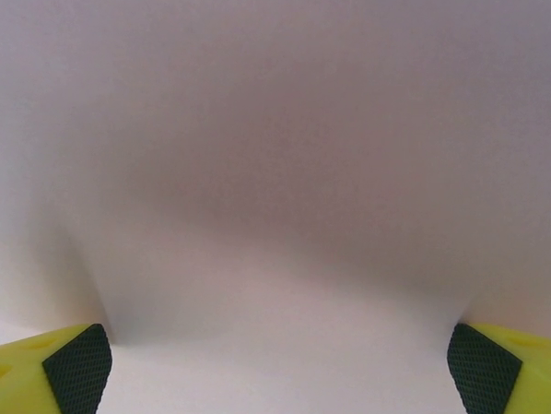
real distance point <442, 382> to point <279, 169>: 78 millimeters.
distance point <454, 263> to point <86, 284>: 88 millimeters.
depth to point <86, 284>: 89 millimeters.
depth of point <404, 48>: 61 millimeters.
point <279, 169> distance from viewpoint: 72 millimeters.
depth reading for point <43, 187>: 76 millimeters.
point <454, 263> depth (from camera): 81 millimeters.
